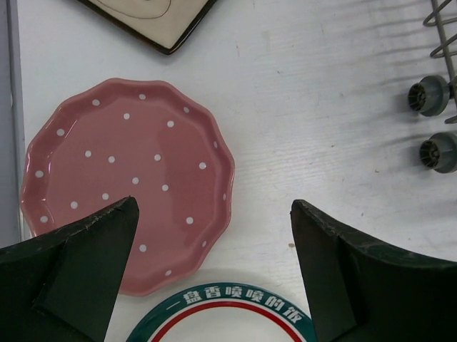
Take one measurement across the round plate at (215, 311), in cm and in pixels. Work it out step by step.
Actual size ≈ 12.9 cm
Edges: (149, 312), (303, 312)
Apparent size = 303 - 149 = 154 px
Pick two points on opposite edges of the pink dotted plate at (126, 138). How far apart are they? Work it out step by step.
Actual size ≈ 19.2 cm
Edges: (47, 122), (217, 238)
Apparent size = √((217 - 47)² + (238 - 122)²) = 206 px
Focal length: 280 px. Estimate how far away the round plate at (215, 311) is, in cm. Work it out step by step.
Depth = focal length · actual size / apparent size = 280 · 12.9 / 154 = 23.5 cm
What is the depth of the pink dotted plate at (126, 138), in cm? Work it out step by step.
Depth = focal length · actual size / apparent size = 280 · 19.2 / 206 = 26.1 cm
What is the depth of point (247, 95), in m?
0.28
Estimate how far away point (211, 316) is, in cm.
24.7
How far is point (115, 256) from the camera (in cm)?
12.0
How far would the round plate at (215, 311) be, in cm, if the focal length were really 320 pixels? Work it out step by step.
Depth = focal length · actual size / apparent size = 320 · 12.9 / 154 = 26.8 cm
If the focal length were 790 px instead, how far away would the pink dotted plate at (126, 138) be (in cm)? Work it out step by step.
Depth = focal length · actual size / apparent size = 790 · 19.2 / 206 = 73.6 cm
